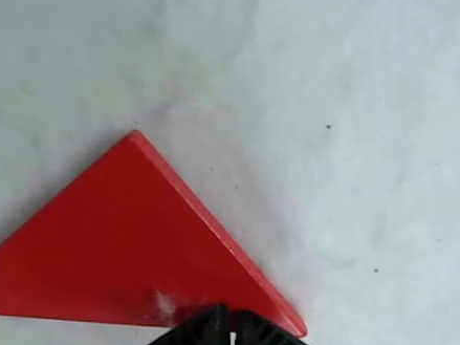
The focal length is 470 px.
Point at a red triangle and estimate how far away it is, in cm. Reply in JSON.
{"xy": [117, 254], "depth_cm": 11.4}
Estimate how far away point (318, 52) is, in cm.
11.0
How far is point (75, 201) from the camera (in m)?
0.109
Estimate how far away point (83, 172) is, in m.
0.117
